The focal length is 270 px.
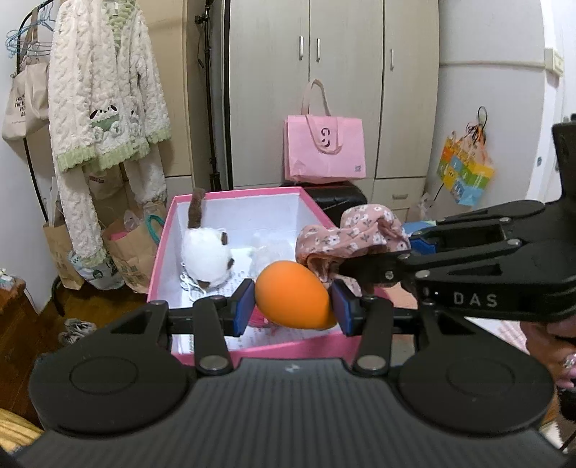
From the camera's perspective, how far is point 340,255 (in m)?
0.152

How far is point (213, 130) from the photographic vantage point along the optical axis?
1252 millimetres

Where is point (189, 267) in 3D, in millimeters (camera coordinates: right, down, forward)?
(-134, 60, 337)

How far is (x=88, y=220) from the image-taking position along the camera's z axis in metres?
0.667

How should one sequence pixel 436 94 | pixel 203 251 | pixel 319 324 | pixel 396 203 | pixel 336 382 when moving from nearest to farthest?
pixel 336 382
pixel 319 324
pixel 203 251
pixel 436 94
pixel 396 203

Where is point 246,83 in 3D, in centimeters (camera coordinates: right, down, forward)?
(-17.4, -54.3, 94.6)

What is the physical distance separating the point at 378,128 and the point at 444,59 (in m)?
0.573

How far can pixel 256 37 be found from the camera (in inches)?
33.96

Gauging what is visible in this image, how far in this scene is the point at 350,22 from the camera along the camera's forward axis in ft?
2.918

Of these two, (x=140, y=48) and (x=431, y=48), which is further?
(x=431, y=48)

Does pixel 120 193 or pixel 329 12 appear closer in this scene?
pixel 329 12

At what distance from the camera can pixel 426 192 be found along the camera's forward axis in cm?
136.1

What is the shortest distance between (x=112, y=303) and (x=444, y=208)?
1758 mm

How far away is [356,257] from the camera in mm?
151

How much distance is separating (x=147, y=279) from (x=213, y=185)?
0.625 metres

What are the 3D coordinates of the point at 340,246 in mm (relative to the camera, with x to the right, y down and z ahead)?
(28, 13, 149)

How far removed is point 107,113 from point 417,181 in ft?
4.703

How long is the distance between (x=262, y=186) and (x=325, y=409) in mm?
1140

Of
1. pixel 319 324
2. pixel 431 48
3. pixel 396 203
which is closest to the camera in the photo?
pixel 319 324

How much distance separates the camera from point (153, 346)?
62 millimetres

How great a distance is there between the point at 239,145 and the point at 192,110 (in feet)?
0.983

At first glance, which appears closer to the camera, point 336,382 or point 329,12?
point 336,382

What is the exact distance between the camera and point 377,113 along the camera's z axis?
1.112 m
